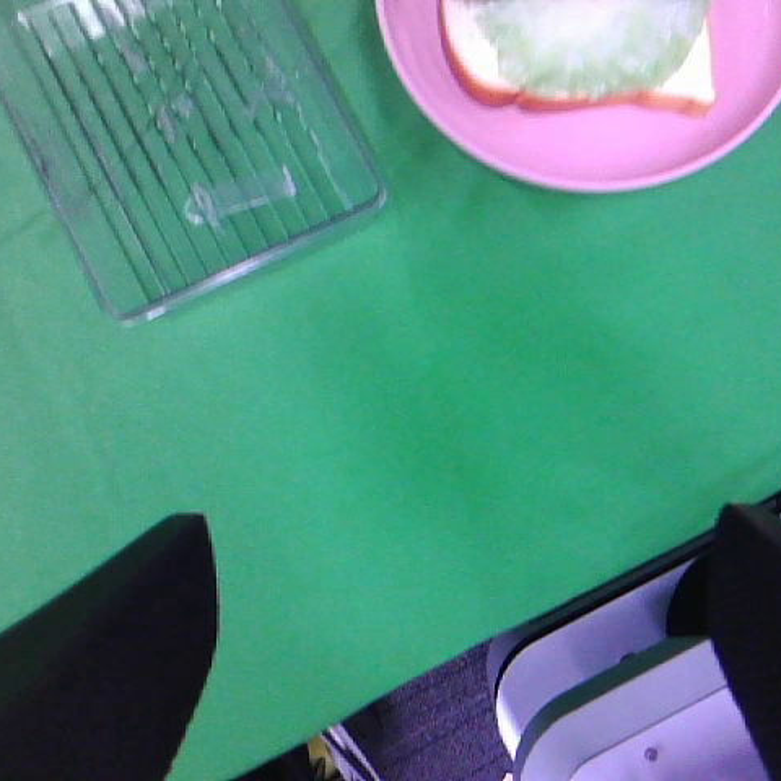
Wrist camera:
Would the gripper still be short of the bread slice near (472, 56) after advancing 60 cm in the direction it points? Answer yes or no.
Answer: No
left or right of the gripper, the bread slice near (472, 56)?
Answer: Relative to the end effector, the bread slice near (472, 56) falls on the right.
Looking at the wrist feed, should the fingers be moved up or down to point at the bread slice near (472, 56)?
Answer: For the fingers to point right at the bread slice near (472, 56), the wrist-cam view says move up.
